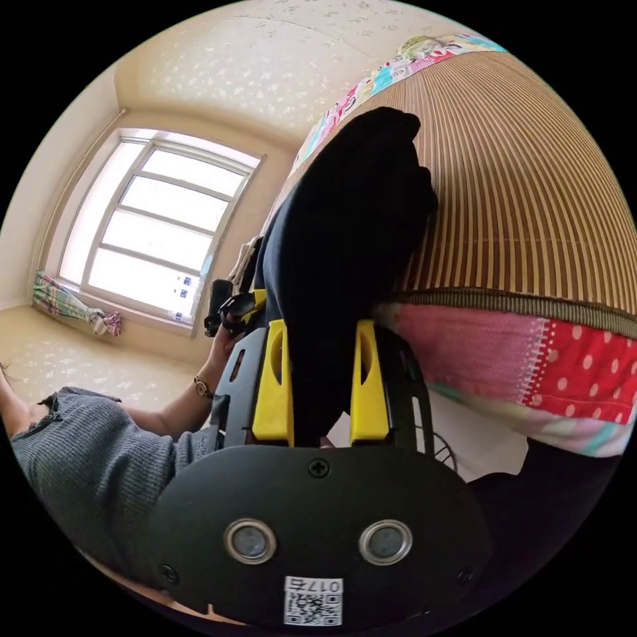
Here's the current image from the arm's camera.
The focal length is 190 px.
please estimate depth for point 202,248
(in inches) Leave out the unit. 59.7
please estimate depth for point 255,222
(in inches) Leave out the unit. 61.4
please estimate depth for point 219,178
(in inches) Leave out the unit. 57.1
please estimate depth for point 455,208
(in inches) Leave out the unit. 4.8
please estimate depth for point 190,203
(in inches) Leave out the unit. 53.6
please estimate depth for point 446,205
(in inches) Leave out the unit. 5.1
